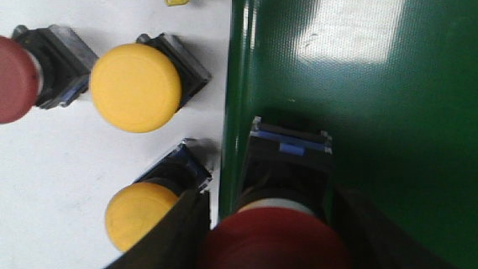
Prompt: Tell me if the yellow button at (135, 81) would slide into a 2 cm opening without touching the sides.
Response: No

